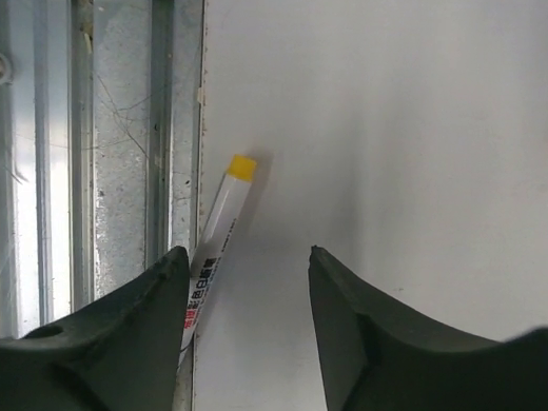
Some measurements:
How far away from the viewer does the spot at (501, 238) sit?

Measured from the camera, the spot at (501, 238) is 16.8 centimeters away.

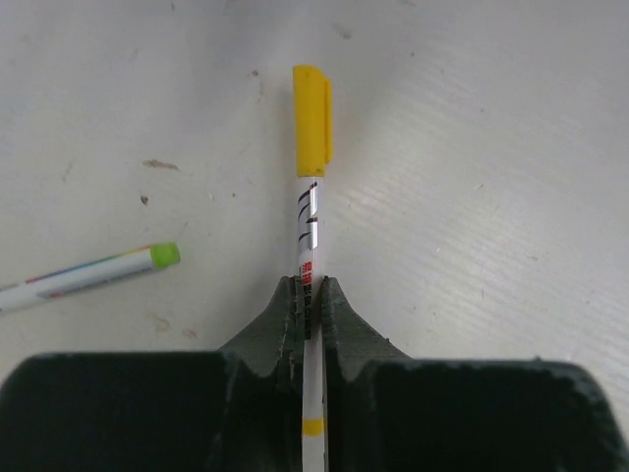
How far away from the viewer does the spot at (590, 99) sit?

Measured from the camera, the spot at (590, 99) is 16.3 centimeters away.

